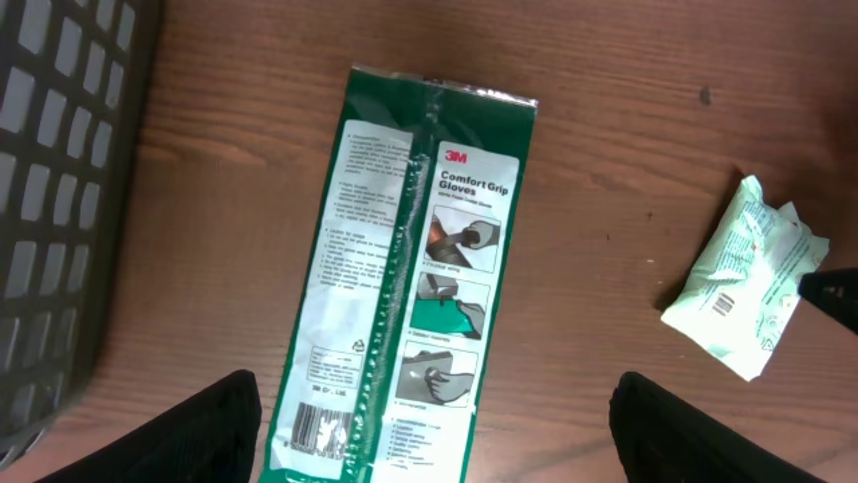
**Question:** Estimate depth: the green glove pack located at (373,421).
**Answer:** Roughly 28.2 centimetres from the viewpoint.

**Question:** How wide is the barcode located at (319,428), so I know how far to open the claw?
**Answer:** I'd put it at 3.4 centimetres.

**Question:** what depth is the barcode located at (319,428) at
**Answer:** Estimated at 27.8 centimetres.

